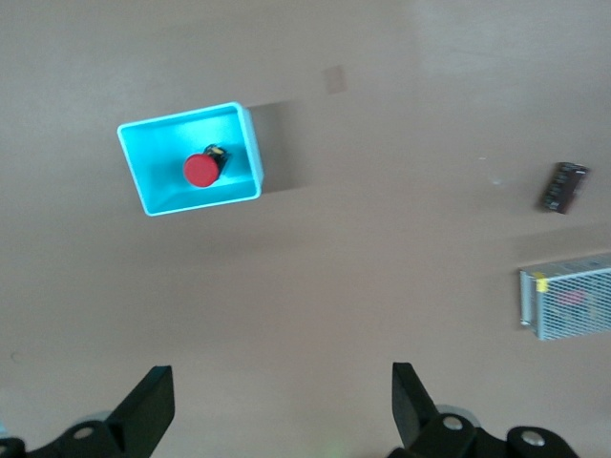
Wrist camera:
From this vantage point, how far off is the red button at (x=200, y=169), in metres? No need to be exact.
0.41 m
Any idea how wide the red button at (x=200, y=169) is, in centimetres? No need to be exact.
4 cm
